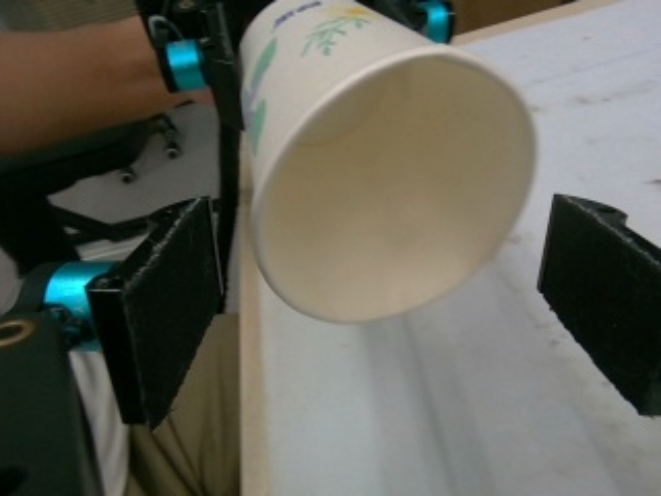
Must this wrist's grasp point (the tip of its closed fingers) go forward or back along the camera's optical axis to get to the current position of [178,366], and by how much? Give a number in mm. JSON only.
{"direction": "back", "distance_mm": 26}

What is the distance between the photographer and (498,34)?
1.661ft

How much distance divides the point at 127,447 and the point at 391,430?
0.685ft

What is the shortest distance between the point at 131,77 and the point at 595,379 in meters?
0.333

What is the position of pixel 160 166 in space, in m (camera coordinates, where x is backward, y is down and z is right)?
(-1.955, -0.352, -0.733)

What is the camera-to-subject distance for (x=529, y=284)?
0.239 metres

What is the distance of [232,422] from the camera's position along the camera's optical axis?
343 millimetres

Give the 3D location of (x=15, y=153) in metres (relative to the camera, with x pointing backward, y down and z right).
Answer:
(-0.365, -0.075, -0.252)

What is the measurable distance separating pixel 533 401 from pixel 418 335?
0.062 m

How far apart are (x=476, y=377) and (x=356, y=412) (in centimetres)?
5.8

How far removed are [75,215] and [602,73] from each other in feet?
5.120

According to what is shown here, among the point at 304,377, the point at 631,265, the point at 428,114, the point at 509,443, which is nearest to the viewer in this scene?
the point at 631,265

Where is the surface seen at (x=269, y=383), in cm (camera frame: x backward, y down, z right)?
(-23.3, 7.0, -3.1)

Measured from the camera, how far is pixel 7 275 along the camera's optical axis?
1467mm

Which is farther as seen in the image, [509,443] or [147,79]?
[147,79]

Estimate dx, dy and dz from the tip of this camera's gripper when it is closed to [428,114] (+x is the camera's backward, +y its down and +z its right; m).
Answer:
(-0.015, -0.044, 0.016)

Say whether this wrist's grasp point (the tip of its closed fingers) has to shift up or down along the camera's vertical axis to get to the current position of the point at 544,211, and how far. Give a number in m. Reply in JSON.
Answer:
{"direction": "up", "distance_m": 0.029}

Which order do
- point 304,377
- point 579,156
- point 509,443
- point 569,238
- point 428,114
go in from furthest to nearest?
point 579,156, point 304,377, point 509,443, point 428,114, point 569,238

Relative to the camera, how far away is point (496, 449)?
0.182m

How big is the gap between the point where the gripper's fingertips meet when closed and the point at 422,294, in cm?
2.6

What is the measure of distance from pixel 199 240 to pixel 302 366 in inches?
6.03

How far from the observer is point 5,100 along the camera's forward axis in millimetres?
323

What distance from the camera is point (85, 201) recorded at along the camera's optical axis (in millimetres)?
1871

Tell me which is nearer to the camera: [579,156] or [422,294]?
[422,294]

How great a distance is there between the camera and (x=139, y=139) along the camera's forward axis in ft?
1.323

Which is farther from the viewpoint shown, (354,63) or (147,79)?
(147,79)

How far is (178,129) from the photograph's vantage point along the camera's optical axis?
86.89 inches
